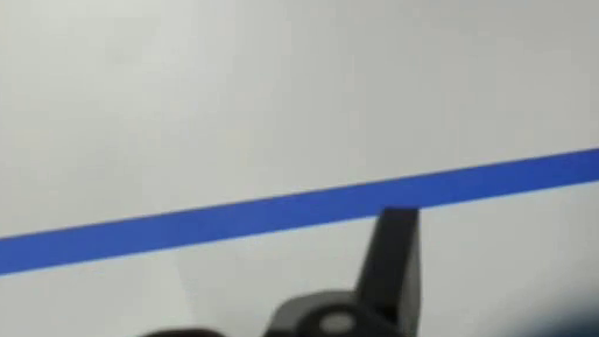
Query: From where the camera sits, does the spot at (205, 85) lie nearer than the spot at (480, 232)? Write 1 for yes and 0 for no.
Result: 1
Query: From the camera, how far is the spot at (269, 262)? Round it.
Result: 41 centimetres
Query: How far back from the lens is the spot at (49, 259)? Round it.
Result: 39 centimetres
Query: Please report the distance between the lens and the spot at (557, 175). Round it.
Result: 38 centimetres
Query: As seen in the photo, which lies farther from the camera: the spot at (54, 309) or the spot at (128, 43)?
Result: The spot at (54, 309)
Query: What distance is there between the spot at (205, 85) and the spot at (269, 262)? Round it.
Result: 11 centimetres
